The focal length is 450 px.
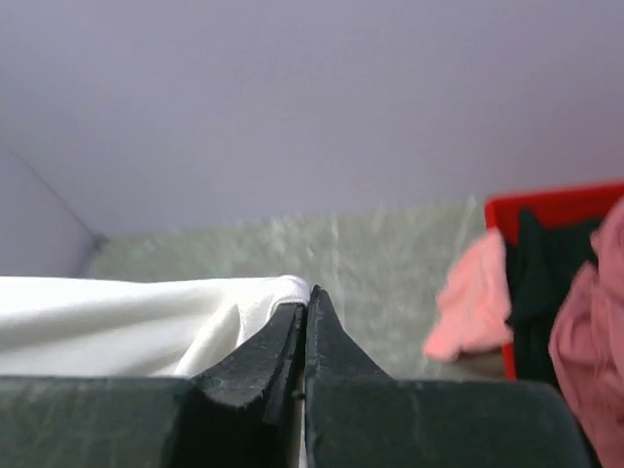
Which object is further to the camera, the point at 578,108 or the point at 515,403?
the point at 578,108

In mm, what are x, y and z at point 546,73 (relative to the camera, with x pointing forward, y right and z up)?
(564, 298, 203)

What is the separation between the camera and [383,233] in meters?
0.782

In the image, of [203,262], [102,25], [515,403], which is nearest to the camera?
[515,403]

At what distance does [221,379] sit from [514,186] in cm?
72.1

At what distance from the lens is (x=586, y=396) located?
39.6 centimetres

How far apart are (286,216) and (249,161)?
13.9 cm

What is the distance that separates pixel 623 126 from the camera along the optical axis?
59.6 cm

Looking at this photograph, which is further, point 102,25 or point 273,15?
point 102,25

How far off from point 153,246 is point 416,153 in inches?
23.54

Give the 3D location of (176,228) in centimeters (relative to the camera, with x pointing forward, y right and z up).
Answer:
(95.8, -28.6, 1.0)

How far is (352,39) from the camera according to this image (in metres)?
0.582

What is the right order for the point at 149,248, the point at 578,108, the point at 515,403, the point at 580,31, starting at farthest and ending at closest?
the point at 149,248 → the point at 578,108 → the point at 580,31 → the point at 515,403

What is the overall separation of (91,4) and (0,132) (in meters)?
0.376

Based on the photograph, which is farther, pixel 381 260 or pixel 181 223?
pixel 181 223

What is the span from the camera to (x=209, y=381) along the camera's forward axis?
0.074 metres

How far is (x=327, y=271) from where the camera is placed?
2.511 feet

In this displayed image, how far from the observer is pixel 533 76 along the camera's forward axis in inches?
22.44

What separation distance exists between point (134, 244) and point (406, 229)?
0.603 m

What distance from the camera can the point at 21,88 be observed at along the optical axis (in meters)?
0.754

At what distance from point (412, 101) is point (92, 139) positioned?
21.98 inches

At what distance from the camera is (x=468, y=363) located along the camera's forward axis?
57.2 centimetres

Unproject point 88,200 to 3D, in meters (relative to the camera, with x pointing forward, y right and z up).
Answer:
(0.944, -0.462, 0.070)
